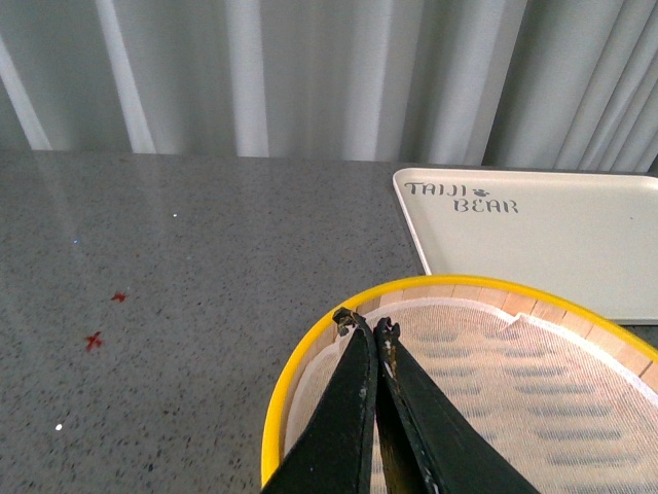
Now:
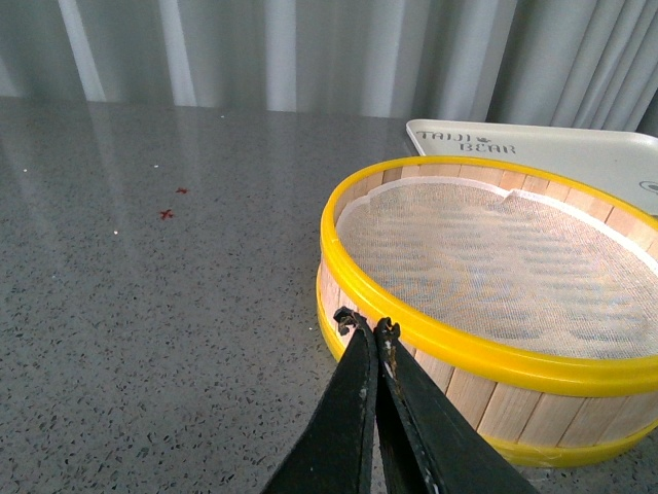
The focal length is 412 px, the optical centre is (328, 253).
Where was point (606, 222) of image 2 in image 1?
[641, 377]
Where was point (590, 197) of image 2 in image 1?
[620, 341]
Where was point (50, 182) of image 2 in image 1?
out of view
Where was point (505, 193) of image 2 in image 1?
[510, 319]
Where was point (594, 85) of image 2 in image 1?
[601, 124]
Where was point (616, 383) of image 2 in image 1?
out of view
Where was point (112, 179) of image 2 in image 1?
[37, 280]
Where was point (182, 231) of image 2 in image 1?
[109, 371]
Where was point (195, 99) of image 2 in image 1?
[153, 143]
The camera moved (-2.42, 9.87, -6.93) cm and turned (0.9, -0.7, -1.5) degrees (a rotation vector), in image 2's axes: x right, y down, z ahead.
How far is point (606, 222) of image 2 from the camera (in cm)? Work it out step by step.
Same point in image 1: (641, 377)
Lens distortion: small
Without the rotation = (641, 377) rotated by (-0.9, 0.7, 1.5) degrees = (647, 394)
Shift in y = 394 - 222 = 172 px
Pixels from centre = 394 - 253 = 141 px
Depth = (focal length × move down - pixels from centre × move ahead) / shift = (412 × 9.87 - 141 × (-6.93)) / 172 = (4066.44 - (-977.13)) / 172 = 5043.57 / 172 = 29.3 cm
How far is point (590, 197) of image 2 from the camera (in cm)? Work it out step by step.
Same point in image 1: (620, 341)
Lens distortion: small
Without the rotation = (620, 341) rotated by (-0.9, 0.7, 1.5) degrees = (626, 356)
Shift in y = 356 - 197 = 159 px
Pixels from centre = 356 - 253 = 103 px
Depth = (focal length × move down - pixels from centre × move ahead) / shift = (412 × 9.87 - 103 × (-6.93)) / 159 = (4066.44 - (-713.79)) / 159 = 4780.23 / 159 = 30.1 cm
